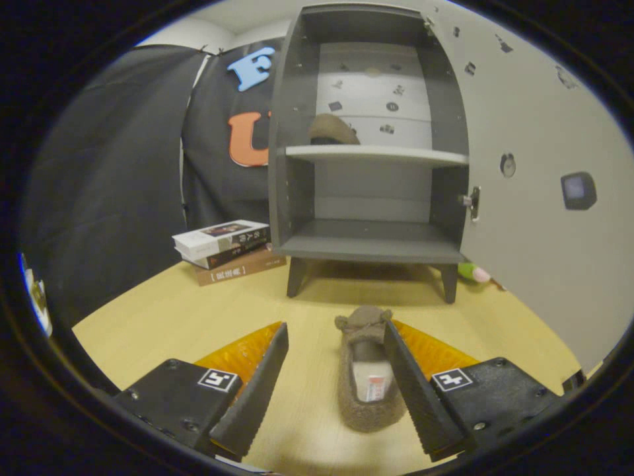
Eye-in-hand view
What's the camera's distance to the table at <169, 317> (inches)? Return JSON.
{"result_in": 13.1}
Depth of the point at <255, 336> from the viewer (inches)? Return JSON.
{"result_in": 4.7}
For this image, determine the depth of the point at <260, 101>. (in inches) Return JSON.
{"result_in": 30.1}
